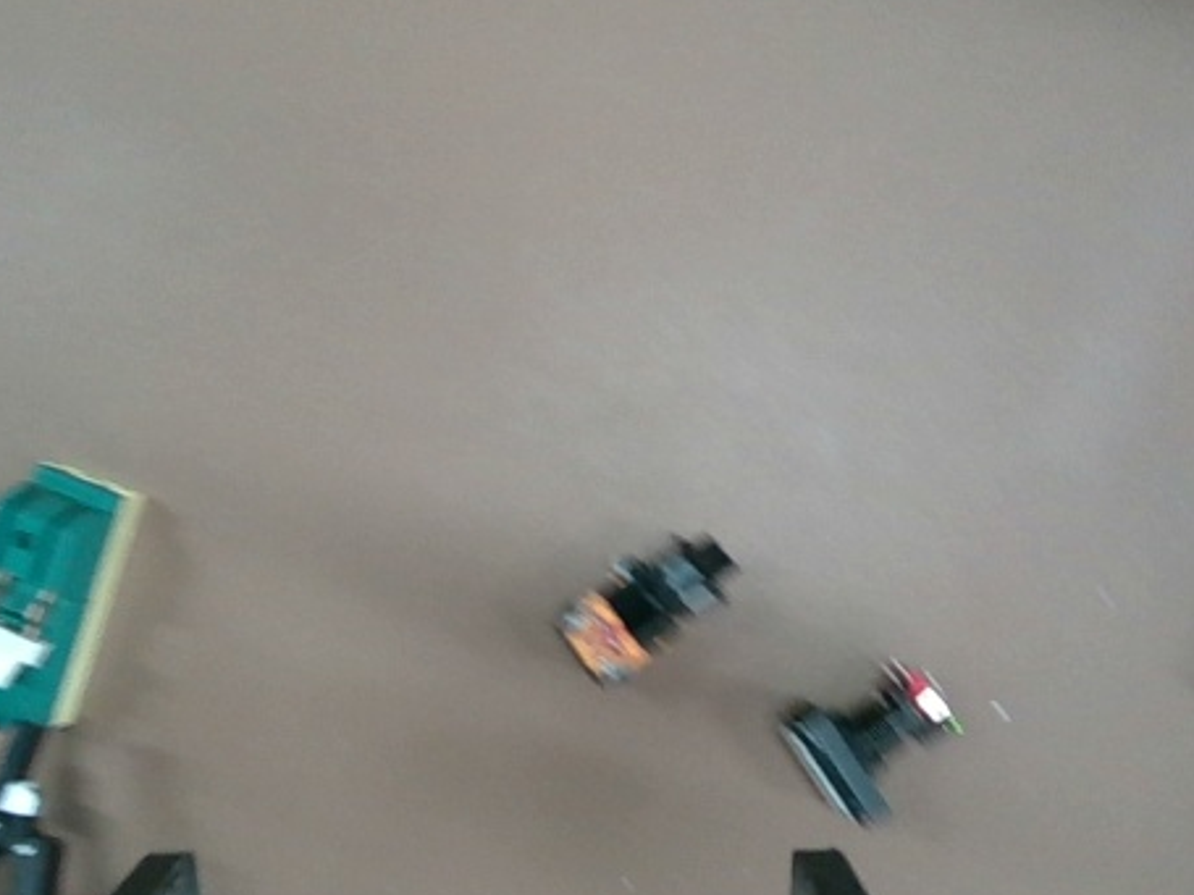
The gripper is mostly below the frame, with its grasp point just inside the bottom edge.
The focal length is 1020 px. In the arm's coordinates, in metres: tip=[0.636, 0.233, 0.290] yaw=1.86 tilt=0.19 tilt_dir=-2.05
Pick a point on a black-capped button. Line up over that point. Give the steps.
Black-capped button: at (859, 738)
Spot straight below the gripper: (619, 666)
Error right in the picture ≈ 0.101 m
Error up in the picture ≈ -0.030 m
Picture right, in the arm's axes = (cos(yaw), sin(yaw)) = (cos(1.86), sin(1.86)) = (-0.285, 0.958)
Picture up, in the arm's axes = (-sin(yaw), cos(yaw)) = (-0.958, -0.285)
Move = error right * picture right + error up * picture up = 0.101 * (-0.285, 0.958) + (-0.030) * (-0.958, -0.285) = (0.000, 0.105) m
Target = tip + move = (0.636, 0.233) + (0.000, 0.105) = (0.636, 0.338) m
Length of the move = sqrt(0.000^2 + 0.105^2) = 0.105 m
Already lined up (within 0.02 m)? 0.105 >= 0.02, so no
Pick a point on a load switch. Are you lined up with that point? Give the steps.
Load switch: at (45, 597)
Spot straight below the gripper: (619, 666)
Error right in the picture ≈ -0.257 m
Error up in the picture ≈ 0.031 m
Picture right, in the arm's axes = (cos(yaw), sin(yaw)) = (cos(1.86), sin(1.86)) = (-0.285, 0.958)
Picture up, in the arm's axes = (-sin(yaw), cos(yaw)) = (-0.958, -0.285)
Move = error right * picture right + error up * picture up = -0.257 * (-0.285, 0.958) + 0.031 * (-0.958, -0.285) = (0.044, -0.255) m
Target = tip + move = (0.636, 0.233) + (0.044, -0.255) = (0.680, -0.022) m
Length of the move = sqrt(0.044^2 + (-0.255)^2) = 0.259 m
Lined up (within 0.02 m)? 0.259 >= 0.02, so no
